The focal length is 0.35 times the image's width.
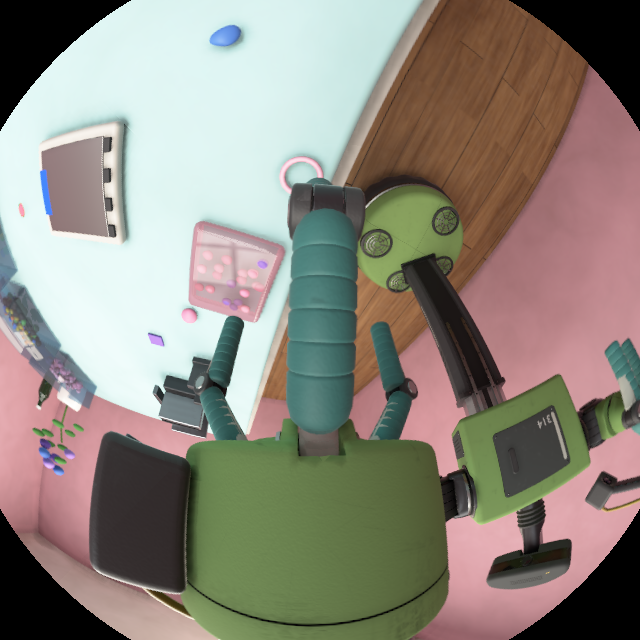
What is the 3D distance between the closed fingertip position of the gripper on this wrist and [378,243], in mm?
833

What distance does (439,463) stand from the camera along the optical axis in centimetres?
114.1

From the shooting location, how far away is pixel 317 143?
0.721ft

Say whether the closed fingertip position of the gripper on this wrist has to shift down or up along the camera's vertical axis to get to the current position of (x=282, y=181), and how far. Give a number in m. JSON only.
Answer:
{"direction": "up", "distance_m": 0.163}

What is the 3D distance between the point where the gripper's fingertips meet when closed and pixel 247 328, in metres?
0.38

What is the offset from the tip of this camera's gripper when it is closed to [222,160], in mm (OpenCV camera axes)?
(-124, -194, 95)

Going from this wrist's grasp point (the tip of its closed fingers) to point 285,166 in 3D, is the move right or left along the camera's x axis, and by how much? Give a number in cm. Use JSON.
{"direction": "left", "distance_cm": 3.8}

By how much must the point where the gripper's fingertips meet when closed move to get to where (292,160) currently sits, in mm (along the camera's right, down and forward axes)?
(-29, -182, 100)

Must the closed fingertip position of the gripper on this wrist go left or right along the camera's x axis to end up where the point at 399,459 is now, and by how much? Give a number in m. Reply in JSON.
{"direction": "right", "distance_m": 0.022}

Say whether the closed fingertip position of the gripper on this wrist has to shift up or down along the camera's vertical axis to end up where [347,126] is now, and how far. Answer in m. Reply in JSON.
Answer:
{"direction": "up", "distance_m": 0.222}

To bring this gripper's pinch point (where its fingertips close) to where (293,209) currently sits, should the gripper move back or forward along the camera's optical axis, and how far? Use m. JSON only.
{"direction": "back", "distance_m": 0.089}

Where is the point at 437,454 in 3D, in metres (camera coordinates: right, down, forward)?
(0.802, 0.918, 1.190)

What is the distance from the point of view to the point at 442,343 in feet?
2.15

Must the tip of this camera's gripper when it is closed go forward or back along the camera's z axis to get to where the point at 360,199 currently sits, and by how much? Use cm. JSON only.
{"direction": "back", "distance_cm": 8.8}

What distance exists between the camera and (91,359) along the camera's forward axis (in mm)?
602

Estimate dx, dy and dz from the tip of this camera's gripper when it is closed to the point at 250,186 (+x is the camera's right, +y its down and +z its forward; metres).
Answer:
(-0.089, -0.165, 0.128)

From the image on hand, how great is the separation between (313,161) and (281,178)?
0.05 meters

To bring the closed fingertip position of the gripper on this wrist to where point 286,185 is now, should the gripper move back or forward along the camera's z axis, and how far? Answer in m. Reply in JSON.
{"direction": "forward", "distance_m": 0.126}
